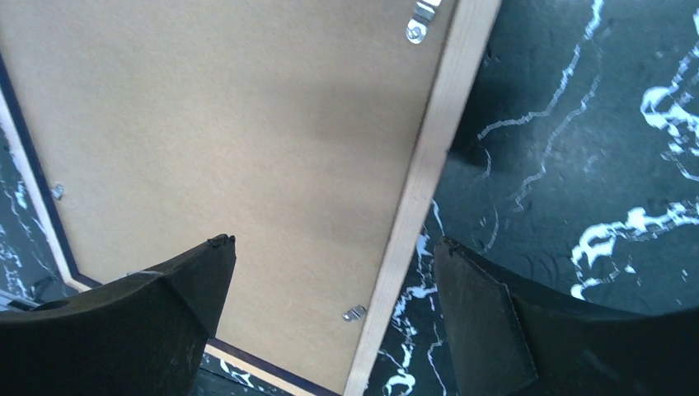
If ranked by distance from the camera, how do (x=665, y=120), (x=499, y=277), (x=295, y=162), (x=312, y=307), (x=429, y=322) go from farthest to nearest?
(x=312, y=307) → (x=429, y=322) → (x=295, y=162) → (x=665, y=120) → (x=499, y=277)

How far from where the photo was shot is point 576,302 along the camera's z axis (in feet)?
0.26

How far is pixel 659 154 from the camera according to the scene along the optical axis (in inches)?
6.17

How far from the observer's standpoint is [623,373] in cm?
5.2

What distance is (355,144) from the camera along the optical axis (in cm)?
20.3

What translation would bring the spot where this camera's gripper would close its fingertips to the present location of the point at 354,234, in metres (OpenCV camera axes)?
(0.010, 0.004, 0.081)

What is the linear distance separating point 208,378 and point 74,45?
1.185 ft

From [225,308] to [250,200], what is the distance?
0.426 ft

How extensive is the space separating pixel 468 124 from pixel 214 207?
0.605ft

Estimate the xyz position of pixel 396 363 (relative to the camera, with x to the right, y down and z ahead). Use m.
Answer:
(0.038, 0.129, 0.285)

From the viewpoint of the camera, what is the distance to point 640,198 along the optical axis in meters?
0.17

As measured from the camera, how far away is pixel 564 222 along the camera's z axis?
186 mm

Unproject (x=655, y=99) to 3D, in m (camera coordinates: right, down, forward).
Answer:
(0.128, -0.043, 0.148)

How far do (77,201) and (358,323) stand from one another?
27.1 cm

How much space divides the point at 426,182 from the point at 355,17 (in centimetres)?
8.9

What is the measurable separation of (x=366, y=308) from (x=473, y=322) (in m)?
0.16

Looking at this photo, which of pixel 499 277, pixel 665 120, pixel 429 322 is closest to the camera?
pixel 499 277

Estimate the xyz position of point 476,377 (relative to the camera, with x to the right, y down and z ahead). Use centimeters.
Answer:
(3.6, 5.0, 10.1)

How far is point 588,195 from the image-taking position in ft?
0.57

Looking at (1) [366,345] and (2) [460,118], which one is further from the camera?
(1) [366,345]

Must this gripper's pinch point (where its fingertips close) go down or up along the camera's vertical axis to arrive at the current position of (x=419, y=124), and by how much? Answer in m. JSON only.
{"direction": "up", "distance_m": 0.058}

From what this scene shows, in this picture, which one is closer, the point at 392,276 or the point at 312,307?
the point at 392,276

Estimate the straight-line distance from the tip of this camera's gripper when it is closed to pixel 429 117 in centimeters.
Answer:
7.8

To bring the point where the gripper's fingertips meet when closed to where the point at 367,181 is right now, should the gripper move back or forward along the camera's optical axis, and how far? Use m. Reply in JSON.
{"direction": "forward", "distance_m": 0.061}

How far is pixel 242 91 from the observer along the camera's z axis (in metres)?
0.21

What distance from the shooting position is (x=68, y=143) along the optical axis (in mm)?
282

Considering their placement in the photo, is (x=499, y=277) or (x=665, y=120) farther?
(x=665, y=120)
